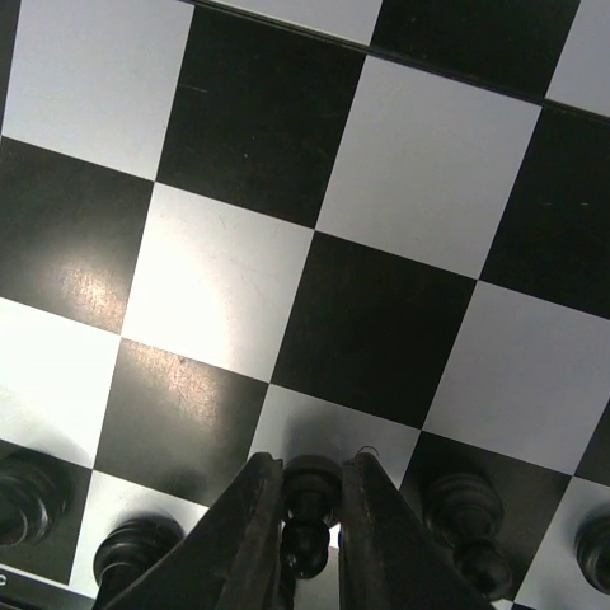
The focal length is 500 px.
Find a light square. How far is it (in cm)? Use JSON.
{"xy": [323, 426], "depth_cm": 10.0}
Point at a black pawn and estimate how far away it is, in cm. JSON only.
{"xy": [310, 502], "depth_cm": 8.7}
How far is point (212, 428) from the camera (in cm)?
10.3
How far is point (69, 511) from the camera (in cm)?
11.0
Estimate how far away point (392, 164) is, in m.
0.089
